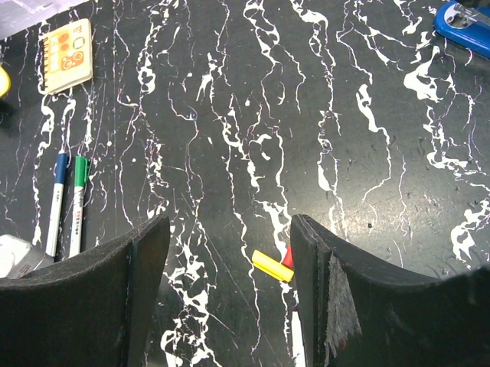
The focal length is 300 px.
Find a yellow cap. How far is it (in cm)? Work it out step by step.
Pixel: (261, 260)
Endpoints: (253, 256), (291, 278)
Apparent span = sqrt((291 - 253)^2 + (278 - 256)^2) = 44 px
Real span: about 4.1 cm
Distance from the camera = focal length * real span / apparent span = 300 * 4.1 / 44 = 28.0 cm
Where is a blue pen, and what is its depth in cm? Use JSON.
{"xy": [62, 160], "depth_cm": 39.3}
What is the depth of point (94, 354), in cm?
7.4
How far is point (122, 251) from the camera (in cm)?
9.3
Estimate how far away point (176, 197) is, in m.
0.338
